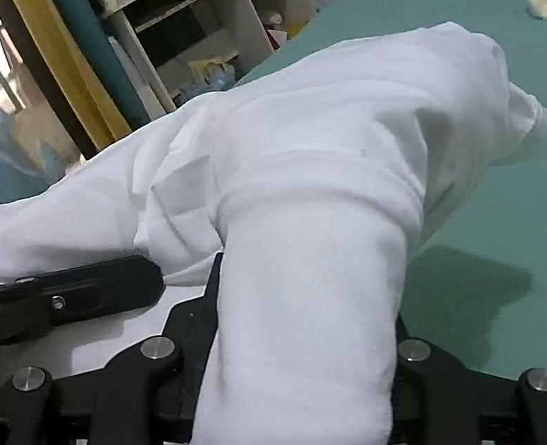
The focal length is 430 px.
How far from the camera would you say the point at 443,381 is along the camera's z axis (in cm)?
7.1

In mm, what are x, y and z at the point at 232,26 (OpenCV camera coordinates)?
(-178, -823, 1694)

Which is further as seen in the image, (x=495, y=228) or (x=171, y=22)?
(x=171, y=22)

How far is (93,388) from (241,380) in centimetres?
3.2

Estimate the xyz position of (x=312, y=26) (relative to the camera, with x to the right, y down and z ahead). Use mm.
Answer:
(84, -422, 867)

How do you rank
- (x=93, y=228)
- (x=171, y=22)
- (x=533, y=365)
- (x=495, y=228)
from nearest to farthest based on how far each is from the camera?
(x=93, y=228) → (x=533, y=365) → (x=495, y=228) → (x=171, y=22)

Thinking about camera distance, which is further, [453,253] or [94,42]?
[94,42]

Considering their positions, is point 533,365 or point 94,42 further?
point 94,42

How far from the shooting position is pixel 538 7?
1.552 feet

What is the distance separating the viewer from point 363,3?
0.86 meters

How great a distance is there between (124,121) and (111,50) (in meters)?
0.26

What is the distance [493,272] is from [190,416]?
236 millimetres

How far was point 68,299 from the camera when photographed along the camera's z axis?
13.2 centimetres

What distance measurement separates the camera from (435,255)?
283 mm

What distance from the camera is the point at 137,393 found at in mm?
69

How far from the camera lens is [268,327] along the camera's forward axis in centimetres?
6.9

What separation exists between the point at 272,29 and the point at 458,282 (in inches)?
68.92

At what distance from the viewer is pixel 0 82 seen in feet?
7.52

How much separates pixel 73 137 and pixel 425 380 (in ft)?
5.53

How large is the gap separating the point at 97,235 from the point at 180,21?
1761 millimetres

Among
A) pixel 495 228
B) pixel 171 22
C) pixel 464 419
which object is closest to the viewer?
pixel 464 419

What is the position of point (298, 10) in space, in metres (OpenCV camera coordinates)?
(0.111, -0.929, 1.744)

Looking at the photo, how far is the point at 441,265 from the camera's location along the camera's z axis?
27.4cm
